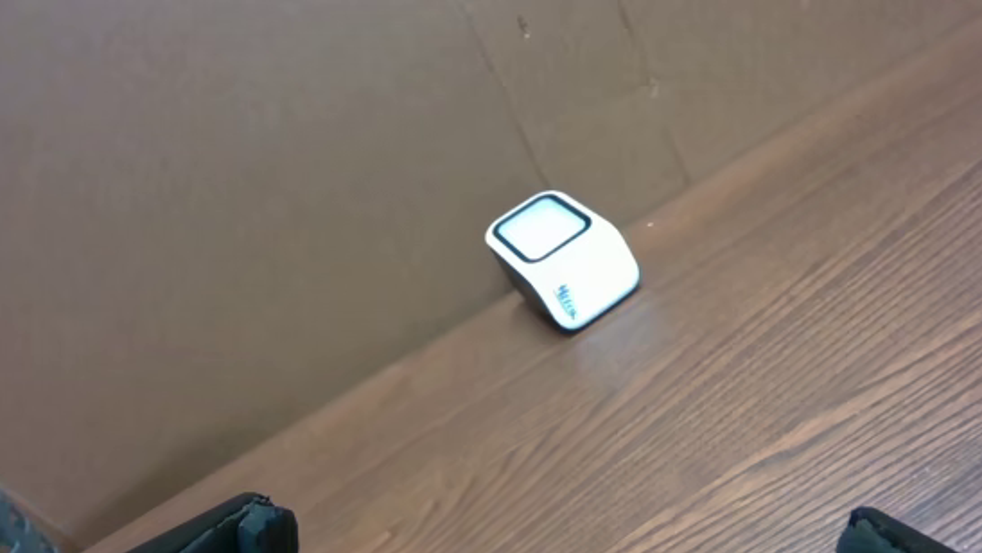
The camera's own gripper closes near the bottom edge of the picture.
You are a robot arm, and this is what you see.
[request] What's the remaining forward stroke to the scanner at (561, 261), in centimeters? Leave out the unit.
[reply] 39.1
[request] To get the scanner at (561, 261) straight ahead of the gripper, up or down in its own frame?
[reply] down
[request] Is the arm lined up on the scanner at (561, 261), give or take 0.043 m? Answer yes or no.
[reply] No
